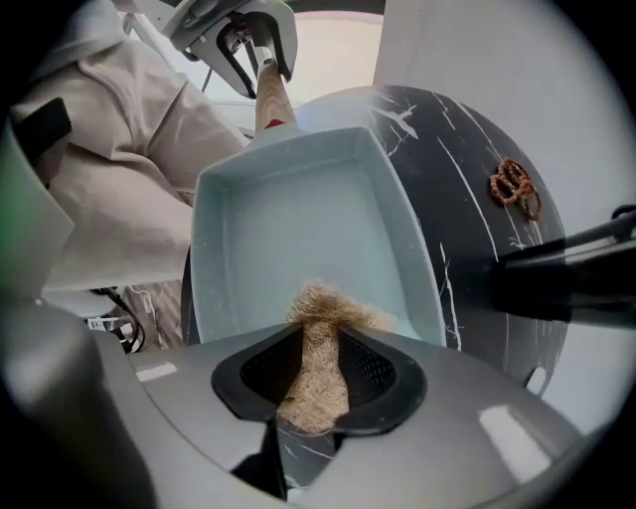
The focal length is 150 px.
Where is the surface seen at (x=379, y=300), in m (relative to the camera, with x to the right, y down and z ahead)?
(0.049, 0.040, 0.115)

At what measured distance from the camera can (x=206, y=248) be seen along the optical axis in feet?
0.363

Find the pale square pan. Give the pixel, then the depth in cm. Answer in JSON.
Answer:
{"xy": [308, 209], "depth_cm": 13.2}

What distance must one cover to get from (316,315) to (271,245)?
7.2 centimetres

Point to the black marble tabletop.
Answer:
(467, 130)

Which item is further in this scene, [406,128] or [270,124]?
[406,128]

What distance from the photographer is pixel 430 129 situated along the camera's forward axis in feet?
0.482

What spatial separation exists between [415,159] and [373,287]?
5.98 inches

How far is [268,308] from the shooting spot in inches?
4.69

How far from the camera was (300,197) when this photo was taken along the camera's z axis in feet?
0.439

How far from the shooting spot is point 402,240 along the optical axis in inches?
4.57

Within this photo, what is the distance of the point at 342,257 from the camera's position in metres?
0.123

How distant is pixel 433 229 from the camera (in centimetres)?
12.3

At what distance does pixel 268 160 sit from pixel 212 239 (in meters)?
0.088

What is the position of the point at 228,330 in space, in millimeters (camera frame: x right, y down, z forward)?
(-80, 69, 110)

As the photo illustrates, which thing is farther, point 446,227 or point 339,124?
point 339,124

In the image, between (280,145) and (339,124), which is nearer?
(280,145)

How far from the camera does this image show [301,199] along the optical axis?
0.438ft

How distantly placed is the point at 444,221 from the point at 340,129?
0.435 feet
